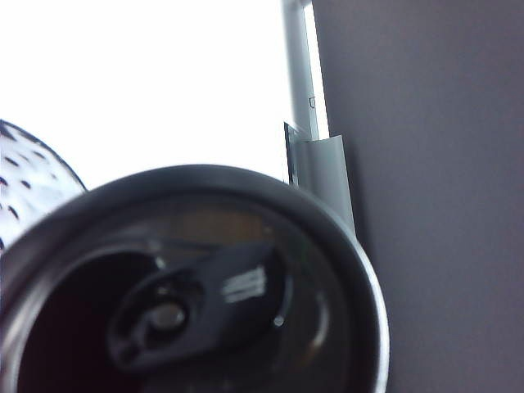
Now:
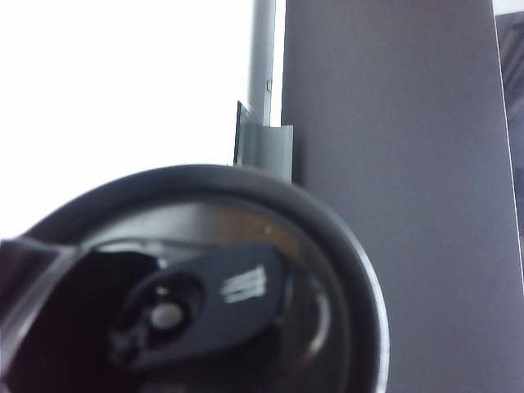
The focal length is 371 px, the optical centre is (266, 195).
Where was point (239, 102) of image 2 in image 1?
[285, 123]
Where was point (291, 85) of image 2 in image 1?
[333, 97]
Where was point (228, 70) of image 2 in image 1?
[271, 96]
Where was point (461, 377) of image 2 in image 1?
out of view
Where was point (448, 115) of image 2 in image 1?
[500, 92]
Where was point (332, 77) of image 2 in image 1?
[372, 81]
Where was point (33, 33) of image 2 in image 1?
[105, 100]
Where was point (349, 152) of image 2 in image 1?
[402, 150]
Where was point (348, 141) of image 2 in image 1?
[399, 139]
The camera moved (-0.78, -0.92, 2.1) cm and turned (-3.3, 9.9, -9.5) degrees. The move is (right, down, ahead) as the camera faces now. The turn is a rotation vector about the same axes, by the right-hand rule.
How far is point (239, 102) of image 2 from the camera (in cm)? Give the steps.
In image 1: (285, 123)
Lens distortion: small
Without the rotation = (285, 123) rotated by (3.3, -9.9, 9.5) degrees = (234, 99)
Parallax in x = 234 - 239 = -5 px, too small to triangulate
Depth by eye: about 49.5 cm
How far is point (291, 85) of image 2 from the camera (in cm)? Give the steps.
In image 1: (333, 97)
Lens distortion: small
Without the rotation = (333, 97) rotated by (3.3, -9.9, 9.5) degrees = (286, 83)
Parallax in x = 286 - 291 = -5 px, too small to triangulate
Depth by eye: about 59.7 cm
